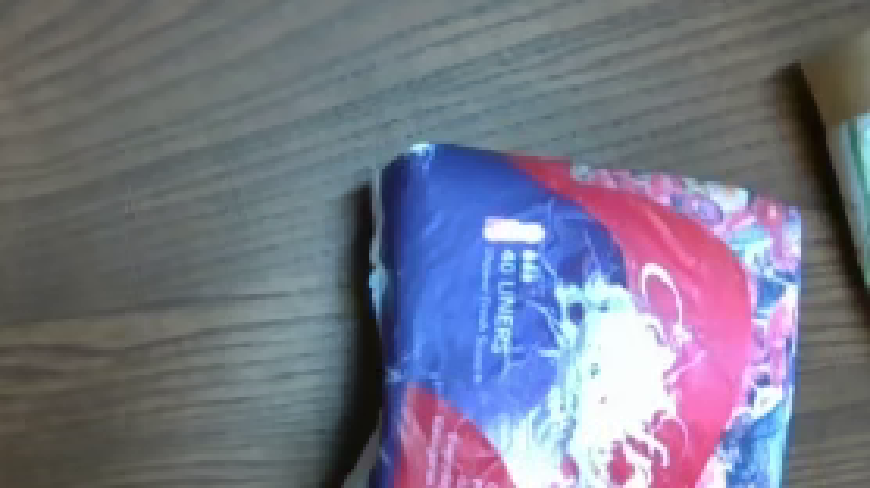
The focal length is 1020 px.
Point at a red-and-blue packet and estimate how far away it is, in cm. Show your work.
Pixel: (564, 483)
Edges: (385, 370), (788, 426)
Span in pixels = sqrt((788 - 385)**2 + (426 - 370)**2) = 407 px
True span ~ 11.9 cm
Depth = focal length * true span / span in pixels = 1020 * 11.9 / 407 = 29.8 cm
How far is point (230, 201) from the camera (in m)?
0.340
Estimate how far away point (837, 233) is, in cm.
35.7
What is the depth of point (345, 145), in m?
0.344
